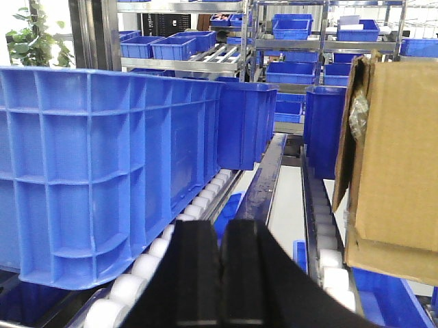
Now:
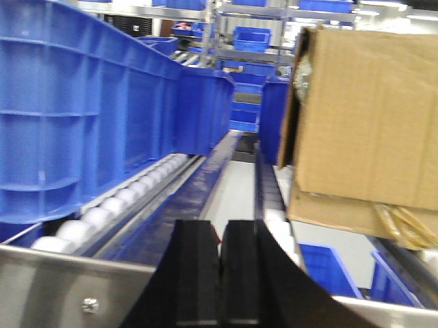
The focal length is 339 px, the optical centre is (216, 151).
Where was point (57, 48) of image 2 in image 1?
[101, 115]
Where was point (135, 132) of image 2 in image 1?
[180, 165]
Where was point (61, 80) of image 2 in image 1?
[106, 144]
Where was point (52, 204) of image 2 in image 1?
[103, 264]
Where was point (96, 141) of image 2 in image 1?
[142, 192]
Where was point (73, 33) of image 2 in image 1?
[115, 93]
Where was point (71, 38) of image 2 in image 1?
[113, 100]
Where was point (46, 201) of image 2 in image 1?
[97, 263]
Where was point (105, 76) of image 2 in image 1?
[149, 122]
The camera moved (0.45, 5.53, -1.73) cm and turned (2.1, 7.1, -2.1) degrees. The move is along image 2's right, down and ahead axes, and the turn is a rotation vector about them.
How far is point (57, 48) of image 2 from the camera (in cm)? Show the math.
Same point in image 1: (101, 115)
Lens distortion: small
Without the rotation = (101, 115) rotated by (-2.1, -7.1, 2.1) degrees = (54, 121)
Disparity in y = 121 - 48 = 73 px
Pixels from centre = 121 - 151 = -30 px
Depth = (focal length × move down - pixels from centre × move ahead) / disparity = (339 × 5.53 - (-30) × (-1.73)) / 73 = (1874.67 - 51.9) / 73 = 1822.77 / 73 = 25.0 cm
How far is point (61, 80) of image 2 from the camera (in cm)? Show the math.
Same point in image 1: (106, 144)
Lens distortion: small
Without the rotation = (106, 144) rotated by (-2.1, -7.1, 2.1) degrees = (58, 151)
Disparity in y = 151 - 80 = 71 px
Pixels from centre = 151 - 151 = 0 px
Depth = (focal length × move down - pixels from centre × move ahead) / disparity = (339 × 5.53 - 0 × (-1.73)) / 71 = (1874.67 - 0) / 71 = 1874.67 / 71 = 26.4 cm
